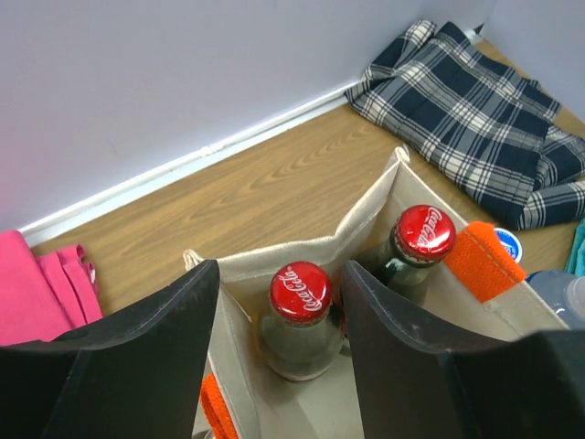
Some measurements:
### To grasp the red cap near (302,285), what opening width is needed (mm)? Digits only.
26

### How long would a straight line from the bottle near (299,337) to the orange strap near (478,261) be (mm)? Digits only.
109

### Which is at less depth: the bag near (242,380) or the red cap near (302,285)?
red cap

